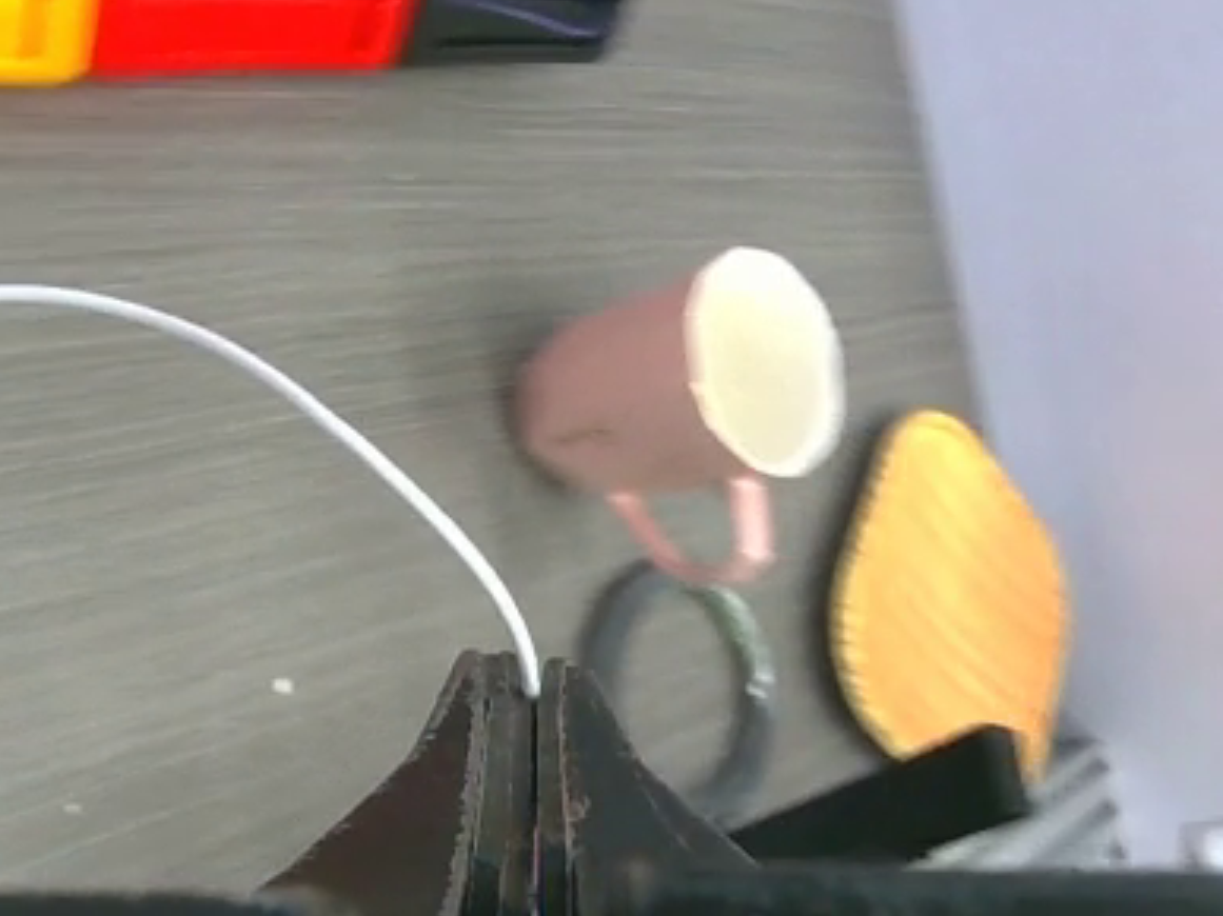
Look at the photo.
The breadth of the pink-handled mug is about 9.4 cm.
